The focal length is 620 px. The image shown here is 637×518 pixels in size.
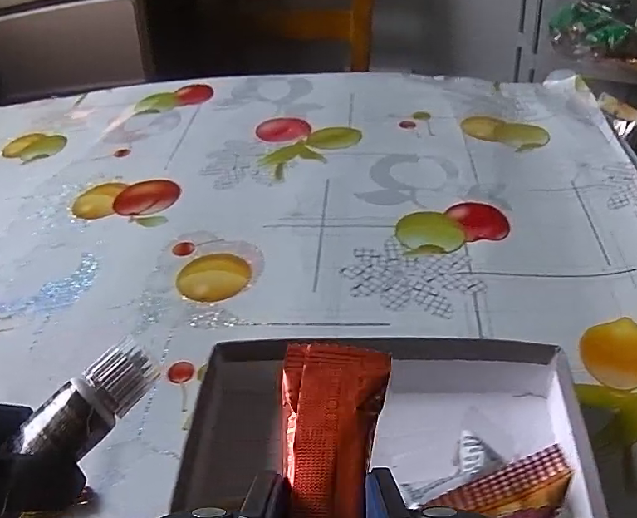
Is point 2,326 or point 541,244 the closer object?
point 2,326

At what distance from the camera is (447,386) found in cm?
33.8

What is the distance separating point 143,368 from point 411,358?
0.176m

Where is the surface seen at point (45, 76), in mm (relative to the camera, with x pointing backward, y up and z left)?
(-1264, 425, 610)

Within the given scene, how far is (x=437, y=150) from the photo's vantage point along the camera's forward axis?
57.0 cm

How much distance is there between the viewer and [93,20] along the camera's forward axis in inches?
46.69

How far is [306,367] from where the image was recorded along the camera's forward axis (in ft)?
0.550

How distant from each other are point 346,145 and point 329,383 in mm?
448

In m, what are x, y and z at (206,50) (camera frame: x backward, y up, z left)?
(-1.468, 0.523, 0.276)

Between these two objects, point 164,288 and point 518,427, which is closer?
point 518,427

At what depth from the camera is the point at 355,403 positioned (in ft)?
0.519

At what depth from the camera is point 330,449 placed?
0.489 ft

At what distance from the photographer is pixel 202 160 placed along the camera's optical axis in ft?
1.898

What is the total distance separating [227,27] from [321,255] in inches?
45.36

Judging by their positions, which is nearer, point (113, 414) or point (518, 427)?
point (113, 414)

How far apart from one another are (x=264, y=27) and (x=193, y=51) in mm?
187

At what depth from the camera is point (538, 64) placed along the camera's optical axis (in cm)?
136.9

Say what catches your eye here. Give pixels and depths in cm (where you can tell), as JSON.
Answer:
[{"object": "orange-red bar wrapper", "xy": [328, 432], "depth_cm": 15.2}, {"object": "small wrapped candy", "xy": [65, 503]}]
